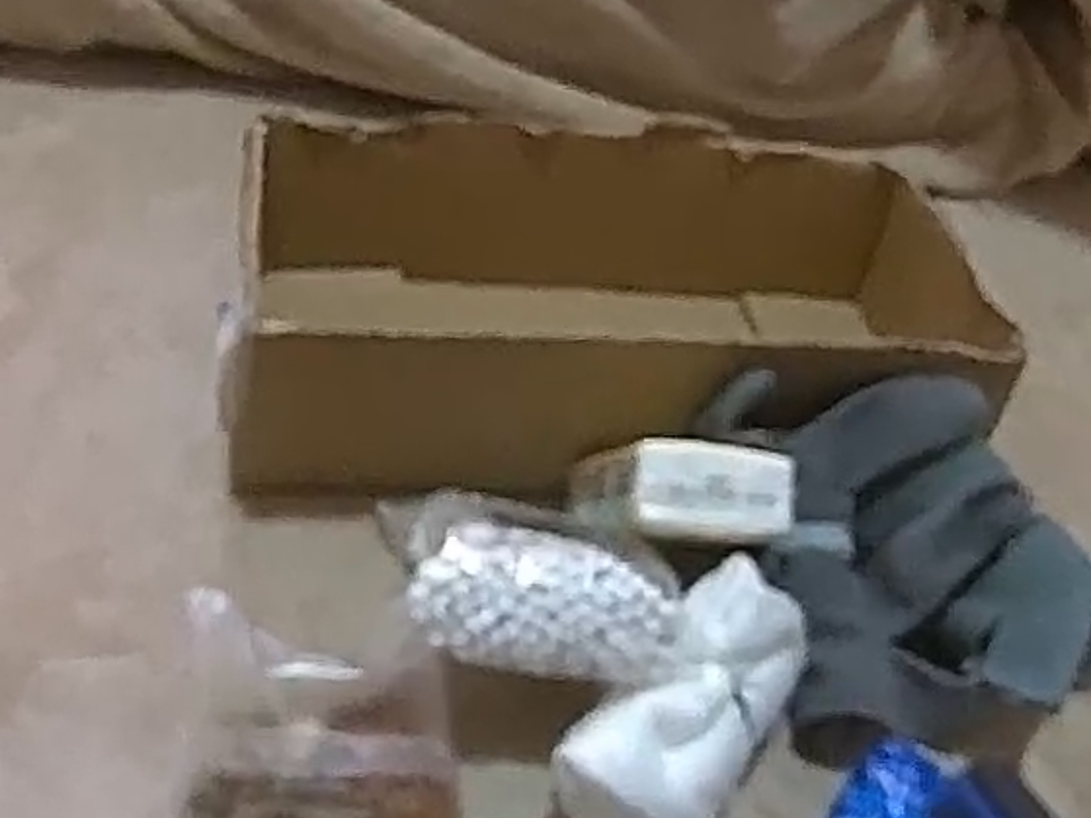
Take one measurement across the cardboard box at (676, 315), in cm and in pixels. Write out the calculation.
Actual span ≈ 27.2 cm
Opposite edges: (242, 304), (1011, 324)
Span in pixels = √((1011 - 242)² + (324 - 304)²) = 769 px
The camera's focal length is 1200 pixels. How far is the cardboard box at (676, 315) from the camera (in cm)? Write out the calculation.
Depth = focal length × actual span / span in pixels = 1200 × 27.2 / 769 = 42.4 cm
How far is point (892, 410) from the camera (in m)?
0.343
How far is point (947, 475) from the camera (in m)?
0.337
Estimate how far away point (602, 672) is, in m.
0.291
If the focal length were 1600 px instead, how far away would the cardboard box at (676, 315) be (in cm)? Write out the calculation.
Depth = focal length × actual span / span in pixels = 1600 × 27.2 / 769 = 56.6 cm
